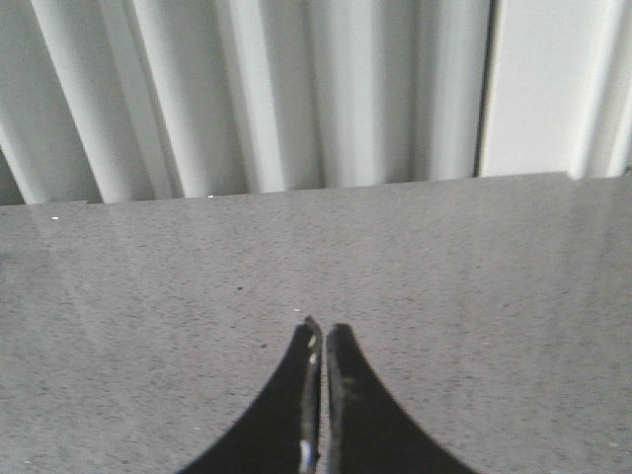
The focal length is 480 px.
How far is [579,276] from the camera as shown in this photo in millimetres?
484

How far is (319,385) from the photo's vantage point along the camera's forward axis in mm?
90

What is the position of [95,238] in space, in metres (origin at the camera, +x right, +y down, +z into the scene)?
(-0.293, 0.015, 0.634)

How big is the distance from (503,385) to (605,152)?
0.397 m

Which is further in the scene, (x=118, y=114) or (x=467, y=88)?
(x=118, y=114)

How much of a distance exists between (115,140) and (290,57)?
275 millimetres

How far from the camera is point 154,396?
410 mm

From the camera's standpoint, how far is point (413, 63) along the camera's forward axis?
0.613 m

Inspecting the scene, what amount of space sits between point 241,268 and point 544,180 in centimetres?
41.5

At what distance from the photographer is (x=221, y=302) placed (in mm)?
503

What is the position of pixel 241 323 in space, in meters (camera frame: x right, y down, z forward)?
(-0.077, 0.095, 0.474)

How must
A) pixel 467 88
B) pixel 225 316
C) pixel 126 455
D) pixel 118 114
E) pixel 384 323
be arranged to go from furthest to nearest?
1. pixel 118 114
2. pixel 467 88
3. pixel 225 316
4. pixel 384 323
5. pixel 126 455

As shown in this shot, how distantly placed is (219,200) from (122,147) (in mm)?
156

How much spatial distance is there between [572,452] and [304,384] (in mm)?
331

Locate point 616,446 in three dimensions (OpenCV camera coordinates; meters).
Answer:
(0.204, 0.152, 0.335)

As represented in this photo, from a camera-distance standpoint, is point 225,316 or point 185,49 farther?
point 185,49

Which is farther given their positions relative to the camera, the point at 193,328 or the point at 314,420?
the point at 193,328

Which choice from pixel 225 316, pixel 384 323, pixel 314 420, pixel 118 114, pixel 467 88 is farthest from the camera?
pixel 118 114

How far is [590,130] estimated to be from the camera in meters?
0.612

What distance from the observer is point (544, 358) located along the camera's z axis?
0.403 m

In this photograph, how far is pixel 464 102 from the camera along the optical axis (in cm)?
61.6

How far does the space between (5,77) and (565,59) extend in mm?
710

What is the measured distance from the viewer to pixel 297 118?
65.2 cm
